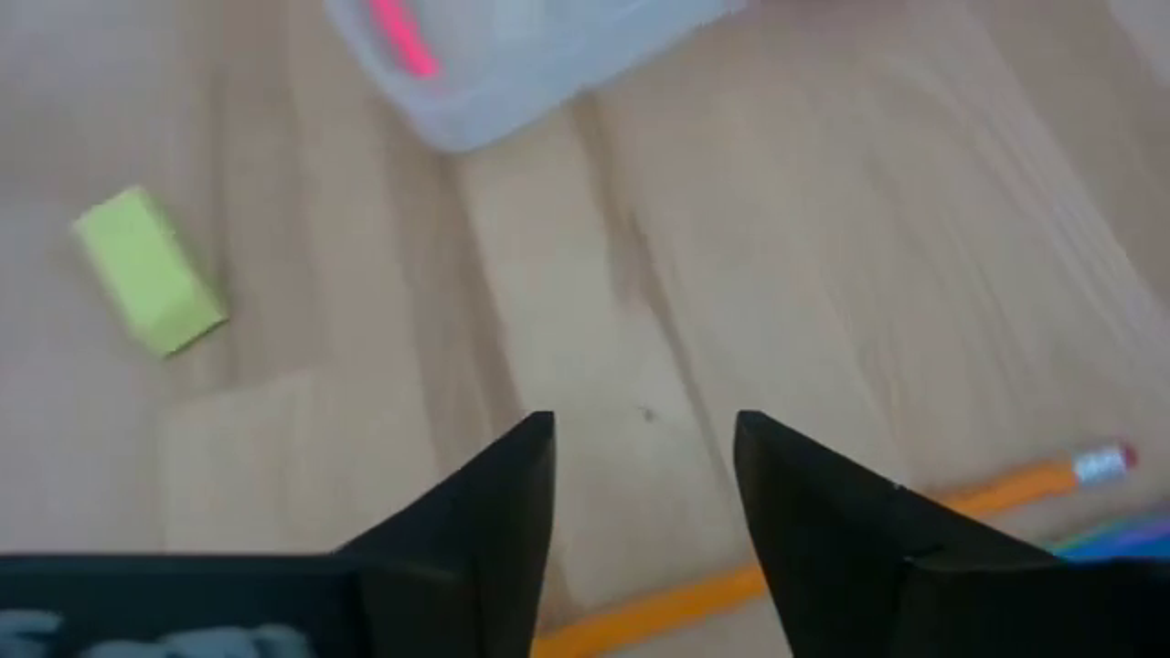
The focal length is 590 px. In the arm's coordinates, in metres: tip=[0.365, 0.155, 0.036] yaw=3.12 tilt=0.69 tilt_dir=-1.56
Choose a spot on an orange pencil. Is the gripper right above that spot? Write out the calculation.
Orange pencil: at (668, 611)
Spot straight below the gripper: (633, 460)
Error right in the picture ≈ 0.008 m
Error up in the picture ≈ -0.036 m
Picture right, in the arm's axes = (cos(yaw), sin(yaw)) = (cos(3.12), sin(3.12)) = (-1.000, 0.022)
Picture up, in the arm's axes = (-sin(yaw), cos(yaw)) = (-0.022, -1.000)
Move = error right × picture right + error up × picture up = 0.008 × (-1.000, 0.022) + (-0.036) × (-0.022, -1.000) = (-0.007, 0.036) m
New position = tip + move = (0.365, 0.155) + (-0.007, 0.036) = (0.358, 0.191) m
Length of the move = √((-0.007)² + 0.036²) = 0.037 m
Lined up (within 0.02 m)? 0.037 ≥ 0.02, so no
